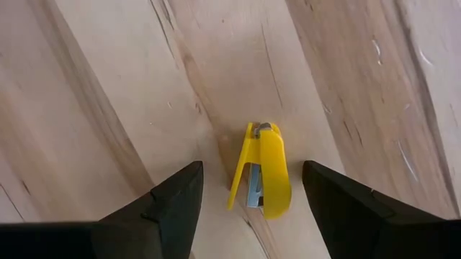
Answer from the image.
In 3D, how far are the fingertips from the yellow stapler @ (x=263, y=173)? Use a full sentence. The separation between the fingertips and the yellow stapler @ (x=263, y=173) measures 1.3cm.
